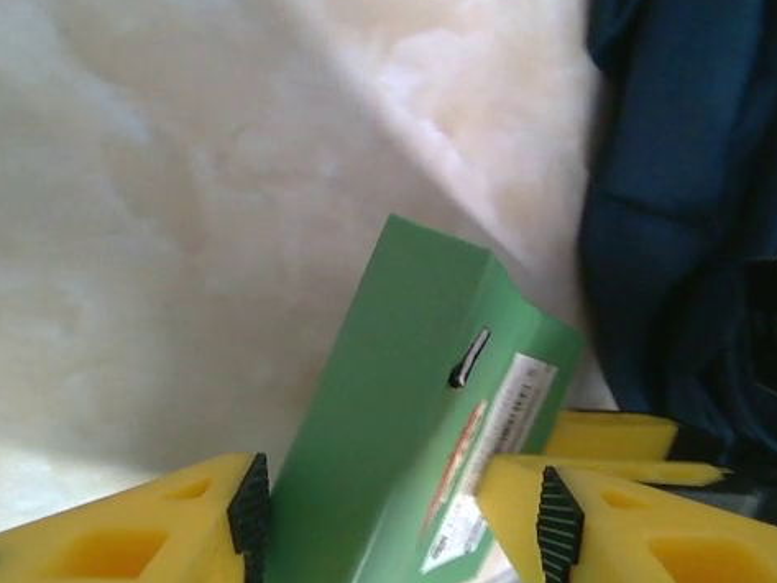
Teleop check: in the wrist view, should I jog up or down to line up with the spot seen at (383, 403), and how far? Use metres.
In end-effector coordinates, the vertical delta from the gripper's pointing axis to the spot seen at (383, 403) is 0.014 m up.
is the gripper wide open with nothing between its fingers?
No, there's a green box-like object between the fingers.
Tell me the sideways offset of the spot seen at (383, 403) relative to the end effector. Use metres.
For the fingers to line up with the spot seen at (383, 403), the hand should shift 0.004 m to the left.
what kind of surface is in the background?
a pale cream, marbled-looking surface
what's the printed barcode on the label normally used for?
It's scanned to identify the product, like at a checkout.
